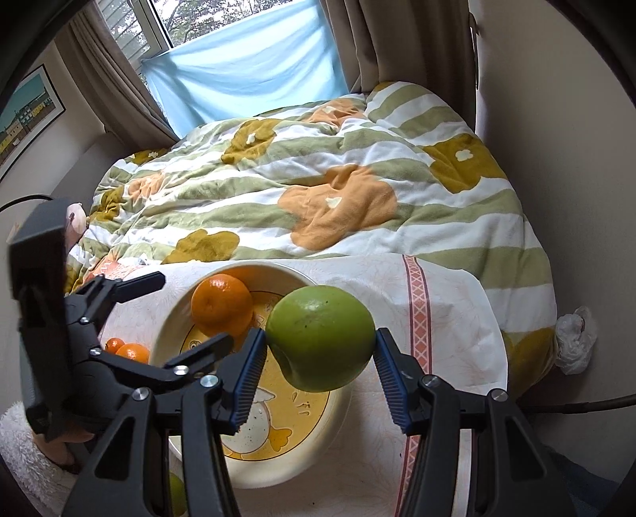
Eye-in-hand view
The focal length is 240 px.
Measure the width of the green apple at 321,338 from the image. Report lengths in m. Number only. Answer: 0.050
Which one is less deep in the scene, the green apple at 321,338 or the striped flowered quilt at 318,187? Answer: green apple
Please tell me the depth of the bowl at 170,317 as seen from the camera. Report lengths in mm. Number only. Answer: 216
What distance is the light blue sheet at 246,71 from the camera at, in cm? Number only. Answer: 93.8
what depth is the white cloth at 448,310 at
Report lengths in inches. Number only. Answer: 7.1
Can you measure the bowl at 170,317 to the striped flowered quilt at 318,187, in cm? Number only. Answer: 48.2
